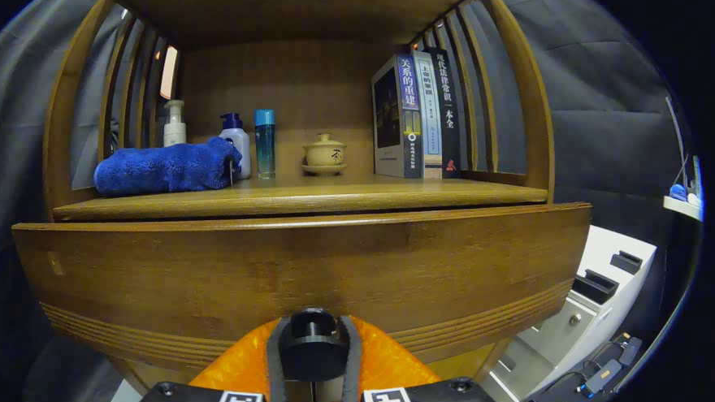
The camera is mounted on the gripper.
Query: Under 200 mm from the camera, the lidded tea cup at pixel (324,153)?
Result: No
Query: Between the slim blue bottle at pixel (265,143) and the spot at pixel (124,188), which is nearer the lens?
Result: The spot at pixel (124,188)
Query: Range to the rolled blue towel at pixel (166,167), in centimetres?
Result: 22.0 cm
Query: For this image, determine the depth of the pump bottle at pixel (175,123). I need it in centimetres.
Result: 37.9 cm
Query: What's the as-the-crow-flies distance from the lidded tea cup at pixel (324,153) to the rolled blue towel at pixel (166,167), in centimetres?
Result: 28.1 cm
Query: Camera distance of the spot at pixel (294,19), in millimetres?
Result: 396 mm
